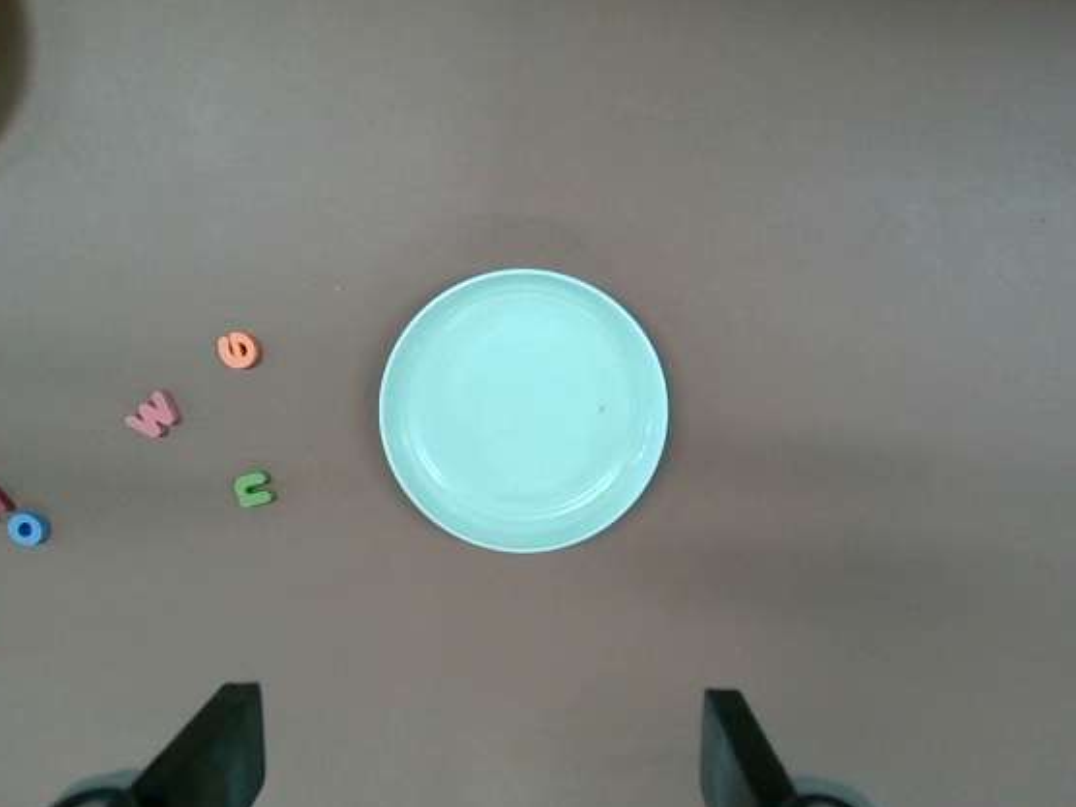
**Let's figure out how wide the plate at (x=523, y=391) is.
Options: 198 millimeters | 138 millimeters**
198 millimeters

